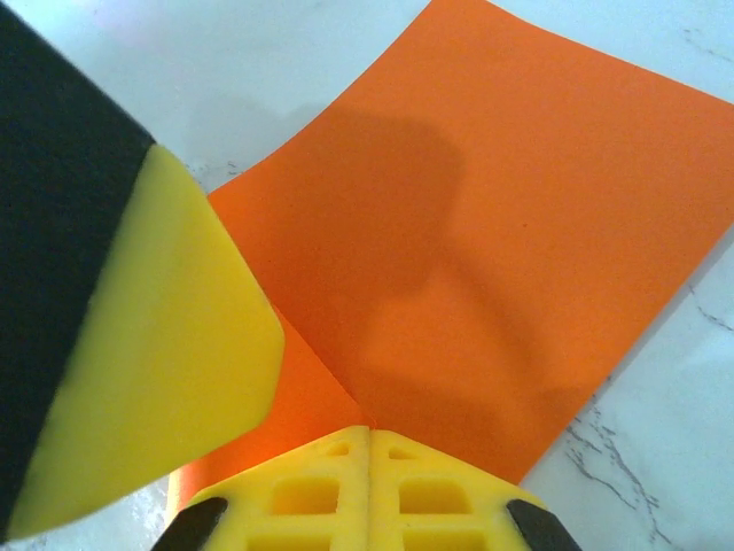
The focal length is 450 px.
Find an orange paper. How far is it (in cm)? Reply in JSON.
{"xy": [477, 229], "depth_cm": 10.9}
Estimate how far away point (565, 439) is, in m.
0.092
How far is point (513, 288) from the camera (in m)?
0.103
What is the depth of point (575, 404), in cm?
9.3
